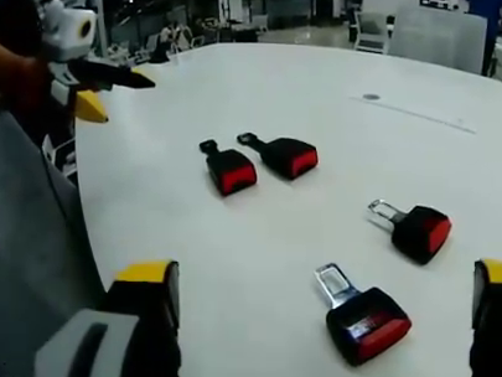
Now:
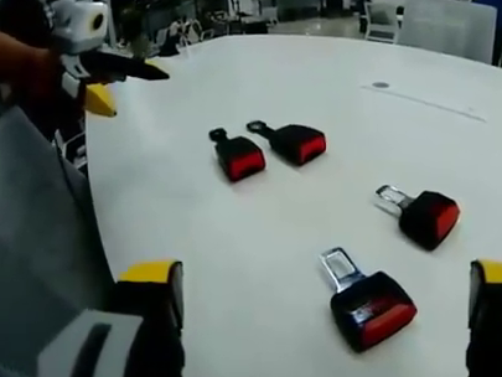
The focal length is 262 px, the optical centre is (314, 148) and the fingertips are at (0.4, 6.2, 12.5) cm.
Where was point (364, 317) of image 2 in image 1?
[360, 332]
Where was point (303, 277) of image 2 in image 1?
[296, 293]
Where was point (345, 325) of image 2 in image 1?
[341, 340]
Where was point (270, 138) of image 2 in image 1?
[261, 151]
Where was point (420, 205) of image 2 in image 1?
[413, 220]
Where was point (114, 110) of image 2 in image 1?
[106, 117]
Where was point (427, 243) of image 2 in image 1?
[419, 258]
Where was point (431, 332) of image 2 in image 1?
[426, 346]
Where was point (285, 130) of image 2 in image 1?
[276, 143]
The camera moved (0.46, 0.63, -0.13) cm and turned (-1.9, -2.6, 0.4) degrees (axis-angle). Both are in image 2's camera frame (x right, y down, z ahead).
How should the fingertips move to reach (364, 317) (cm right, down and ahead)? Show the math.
Same point in image 1: (360, 332)
Lens distortion: too large to triangulate
Estimated depth ≈ 13.7 cm
Right of the camera ≈ 3.1 cm
Down from the camera ≈ 10.6 cm
From the fingertips = (right, down, depth) − fingertips = (3.1, 10.6, 13.7) − (0.4, 6.2, 12.5) = (2.7, 4.4, 1.2) cm
Between the fingers? no
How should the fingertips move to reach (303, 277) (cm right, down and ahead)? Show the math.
Same point in image 1: (296, 293)
Lens distortion: too large to triangulate
Estimated depth ≈ 19.5 cm
Right of the camera ≈ -0.9 cm
Down from the camera ≈ 10.5 cm
From the fingertips = (right, down, depth) − fingertips = (-0.9, 10.5, 19.5) − (0.4, 6.2, 12.5) = (-1.3, 4.3, 7.0) cm
Between the fingers? no
